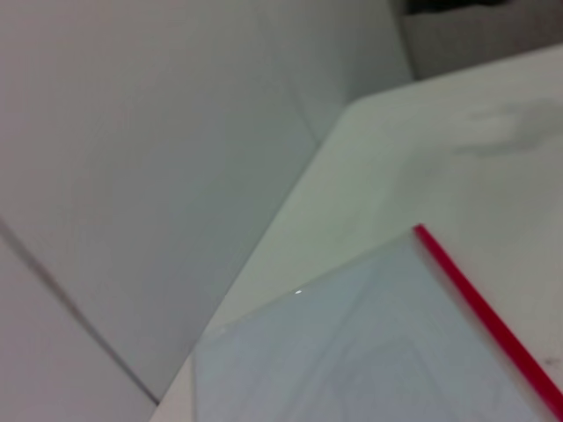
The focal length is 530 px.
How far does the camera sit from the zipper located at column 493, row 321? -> approximately 36.7 centimetres
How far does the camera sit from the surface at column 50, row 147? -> approximately 40.1 centimetres
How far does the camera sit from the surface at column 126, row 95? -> approximately 45.9 centimetres
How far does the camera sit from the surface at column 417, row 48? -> approximately 99.4 centimetres
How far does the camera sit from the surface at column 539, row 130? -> approximately 52.6 centimetres
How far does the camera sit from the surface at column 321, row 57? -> approximately 72.6 centimetres
